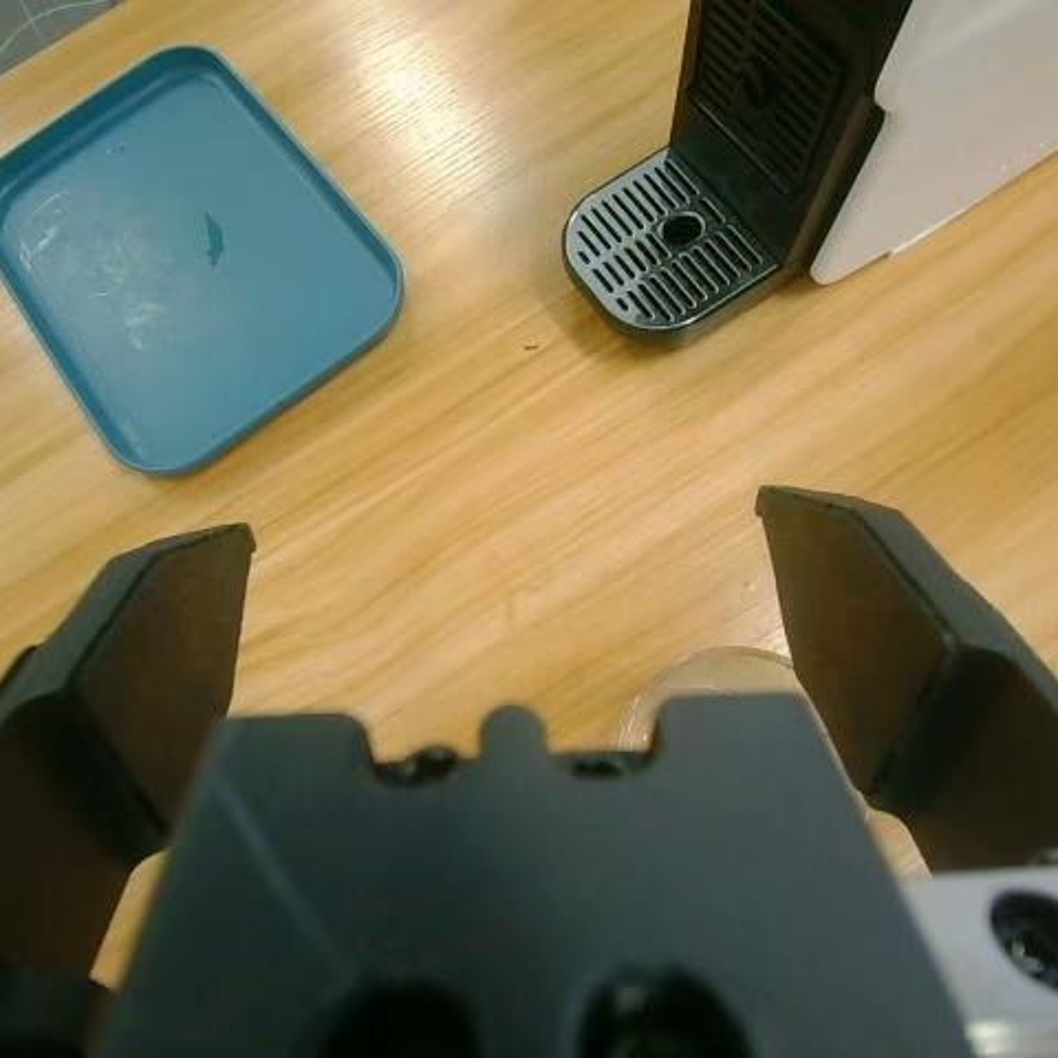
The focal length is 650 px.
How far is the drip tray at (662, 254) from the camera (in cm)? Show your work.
Physical size ≈ 7.6 cm
Edge pixels: (601, 307), (719, 199)
Size in pixels = √((719 - 601)² + (307 - 199)²) = 160 px
Depth = focal length · physical size / size in pixels = 650 · 7.6 / 160 = 30.9 cm
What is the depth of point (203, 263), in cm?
35.0
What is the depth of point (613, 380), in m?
0.315
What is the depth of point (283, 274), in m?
0.343
